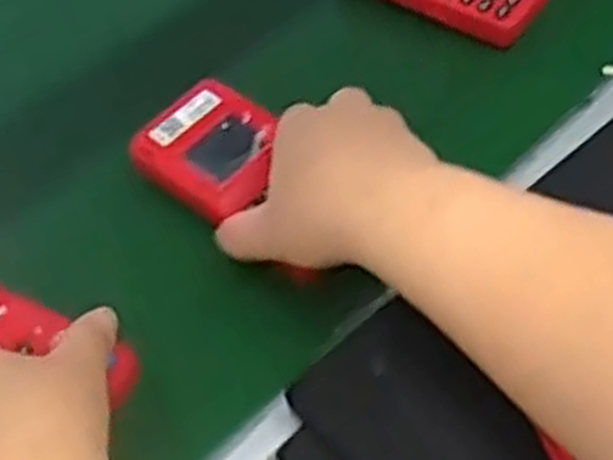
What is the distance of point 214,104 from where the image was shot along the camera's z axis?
0.50 m

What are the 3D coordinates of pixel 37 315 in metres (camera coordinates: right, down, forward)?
(-0.116, 0.037, 0.437)

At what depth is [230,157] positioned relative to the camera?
0.50 m

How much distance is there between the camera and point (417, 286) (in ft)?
1.11

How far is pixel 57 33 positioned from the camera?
125.4 cm

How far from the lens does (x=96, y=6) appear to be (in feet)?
4.11

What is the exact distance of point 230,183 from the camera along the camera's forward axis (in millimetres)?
476

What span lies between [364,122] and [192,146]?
10.2 cm

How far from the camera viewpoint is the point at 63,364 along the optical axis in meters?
0.35

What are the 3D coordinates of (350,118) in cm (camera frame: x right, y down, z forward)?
(2.0, -4.9, 42.7)

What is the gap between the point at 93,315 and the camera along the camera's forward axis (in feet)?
1.36

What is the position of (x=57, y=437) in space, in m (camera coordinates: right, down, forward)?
(-0.077, 0.065, 0.316)

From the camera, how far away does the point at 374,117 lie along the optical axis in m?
0.44
